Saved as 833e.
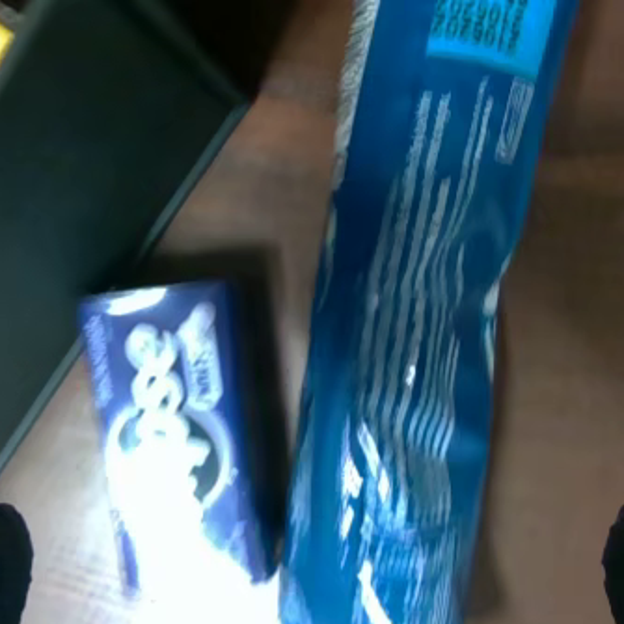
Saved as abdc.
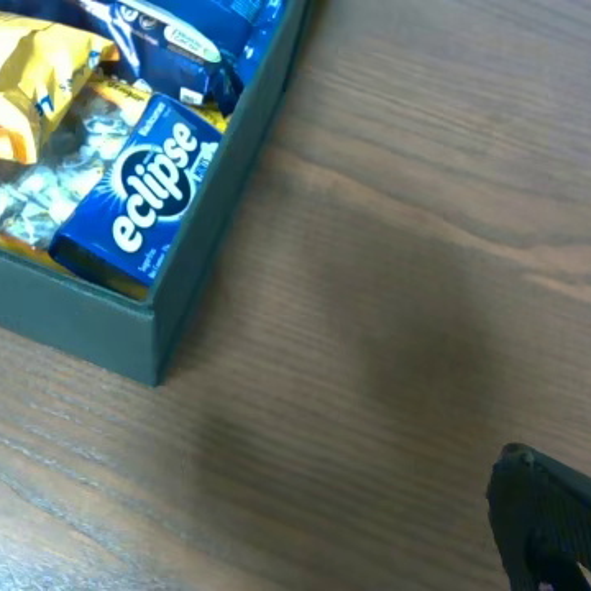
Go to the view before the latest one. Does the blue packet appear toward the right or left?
right
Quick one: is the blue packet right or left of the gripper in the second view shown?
left
